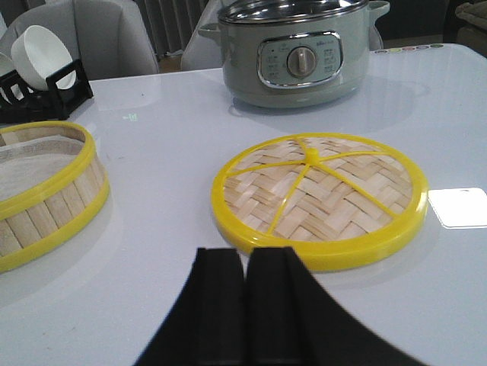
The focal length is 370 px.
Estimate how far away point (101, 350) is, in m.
0.28
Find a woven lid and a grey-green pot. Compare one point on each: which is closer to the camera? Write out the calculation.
Woven lid: pixel (319, 198), depth ≈ 34.3 cm
Grey-green pot: pixel (293, 53), depth ≈ 51.7 cm
Compare the depths: 34.3 < 51.7
Closer: woven lid
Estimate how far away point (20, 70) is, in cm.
65.2
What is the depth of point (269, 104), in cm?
57.6
